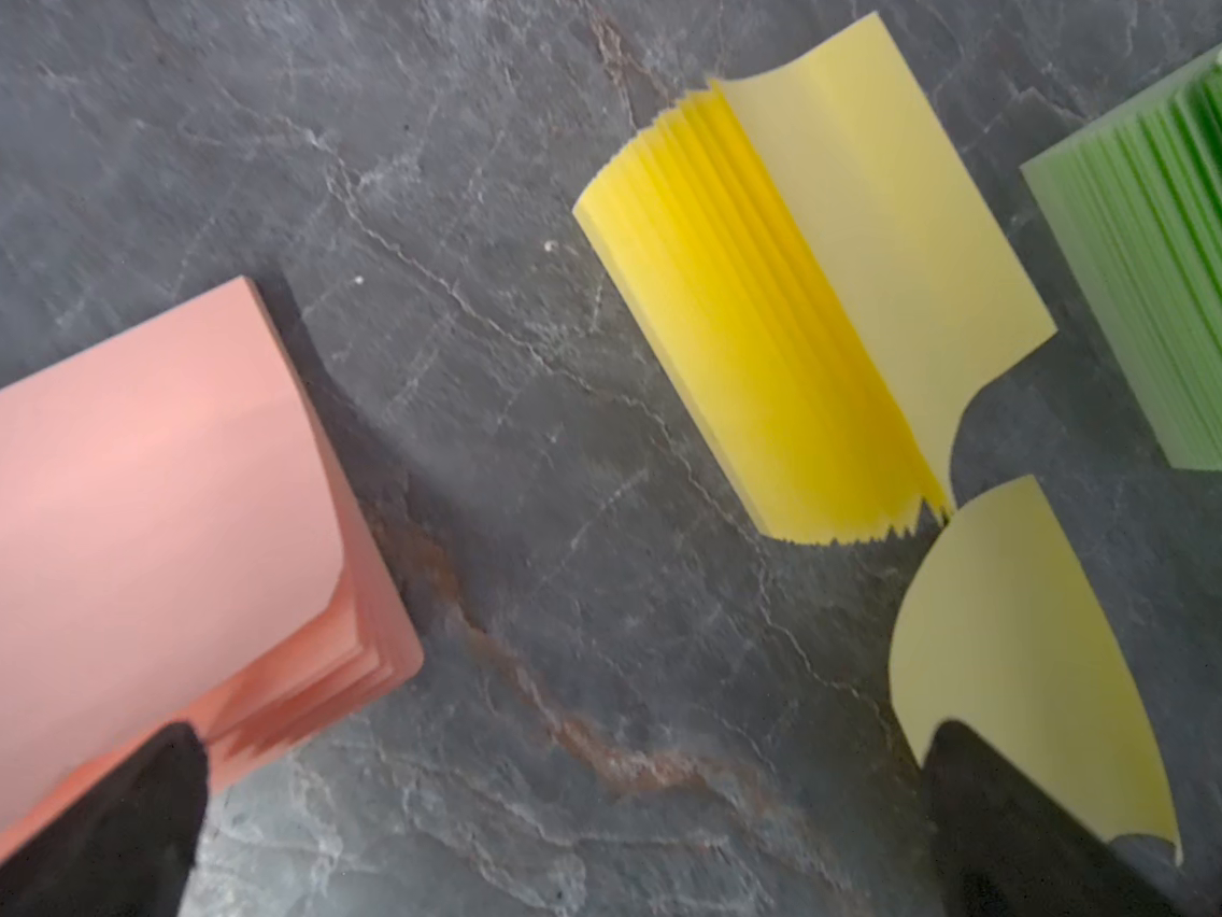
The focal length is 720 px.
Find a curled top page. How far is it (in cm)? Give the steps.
Location: (805, 253)
Edges: (711, 87), (951, 504)
Apparent span = √((951 - 711)² + (504 - 87)²) = 481 px
Physical span ≈ 8.3 cm
Depth = focal length · physical span / apparent span = 720 · 8.3 / 481 = 12.4 cm
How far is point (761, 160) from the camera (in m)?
0.119
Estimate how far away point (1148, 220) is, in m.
0.156
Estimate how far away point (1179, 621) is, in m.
0.169
